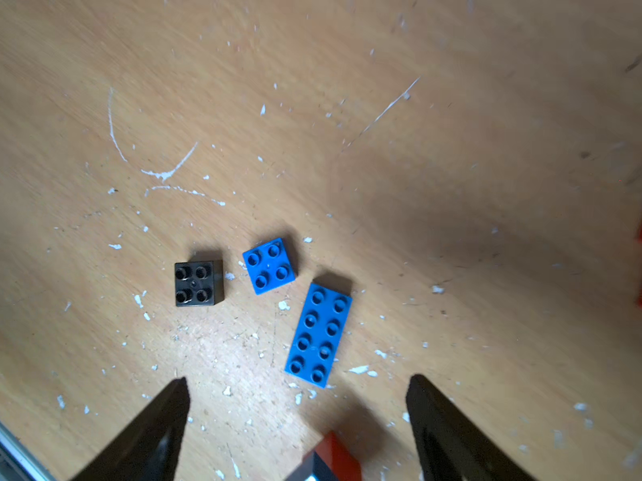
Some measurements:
Q1. How far forward of the tool tip is the blue oblong lego brick @ (319,329), along the tool axis? I need it in centimetres. Just the number.
A1. 8.3

Q2. To center the gripper on the blue oblong lego brick @ (319,329), go left or right?
A2. right

